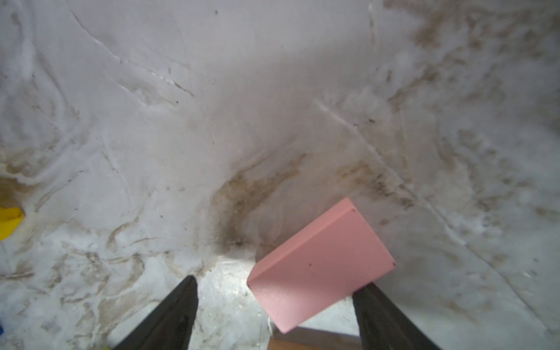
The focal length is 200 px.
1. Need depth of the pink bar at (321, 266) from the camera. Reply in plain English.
In camera coordinates, the pink bar at (321, 266) has a depth of 8.5 centimetres.
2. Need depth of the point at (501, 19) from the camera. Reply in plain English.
In camera coordinates, the point at (501, 19) has a depth of 7.3 centimetres.
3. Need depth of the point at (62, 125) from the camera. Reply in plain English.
In camera coordinates, the point at (62, 125) has a depth of 12.1 centimetres.
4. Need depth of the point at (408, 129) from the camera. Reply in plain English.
In camera coordinates, the point at (408, 129) has a depth of 8.4 centimetres.
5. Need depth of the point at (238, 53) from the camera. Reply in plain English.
In camera coordinates, the point at (238, 53) has a depth of 9.4 centimetres.
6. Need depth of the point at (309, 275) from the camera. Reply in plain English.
In camera coordinates, the point at (309, 275) has a depth of 8.6 centimetres.
